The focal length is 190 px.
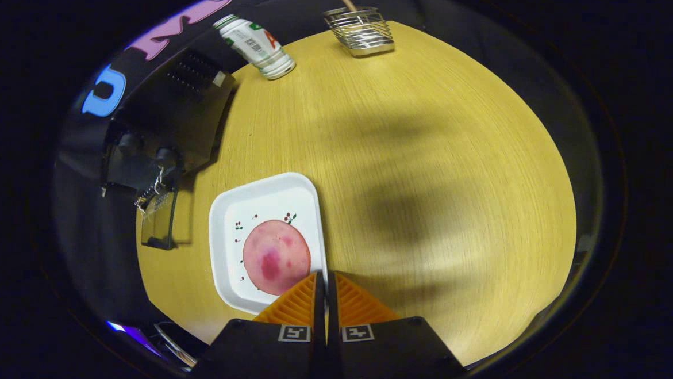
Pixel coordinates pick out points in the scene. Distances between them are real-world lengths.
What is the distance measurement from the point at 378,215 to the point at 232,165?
21.0 centimetres

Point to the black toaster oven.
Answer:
(180,108)

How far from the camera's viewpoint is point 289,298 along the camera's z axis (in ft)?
0.318

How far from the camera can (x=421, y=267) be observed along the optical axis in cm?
12.4

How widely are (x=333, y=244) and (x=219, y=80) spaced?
1.284 feet

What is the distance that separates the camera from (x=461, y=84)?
157mm

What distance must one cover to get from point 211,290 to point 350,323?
0.789 feet

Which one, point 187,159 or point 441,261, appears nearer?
point 441,261

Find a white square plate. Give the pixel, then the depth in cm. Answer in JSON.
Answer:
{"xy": [232, 215], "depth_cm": 20.7}

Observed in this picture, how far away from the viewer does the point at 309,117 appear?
211mm

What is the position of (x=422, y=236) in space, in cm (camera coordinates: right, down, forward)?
(6.7, 4.1, 13.2)

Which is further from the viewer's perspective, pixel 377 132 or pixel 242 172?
pixel 242 172

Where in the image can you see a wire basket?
(361,31)

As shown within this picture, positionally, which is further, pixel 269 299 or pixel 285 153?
pixel 285 153

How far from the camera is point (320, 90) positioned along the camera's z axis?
0.223 metres

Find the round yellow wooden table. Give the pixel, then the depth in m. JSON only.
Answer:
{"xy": [416, 157], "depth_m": 0.153}

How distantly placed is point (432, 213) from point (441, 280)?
0.063 metres

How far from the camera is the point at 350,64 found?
0.228 metres

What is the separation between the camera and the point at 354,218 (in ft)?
0.509

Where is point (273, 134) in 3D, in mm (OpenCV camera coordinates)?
(-80, -82, 223)

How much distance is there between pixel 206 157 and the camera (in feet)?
0.762
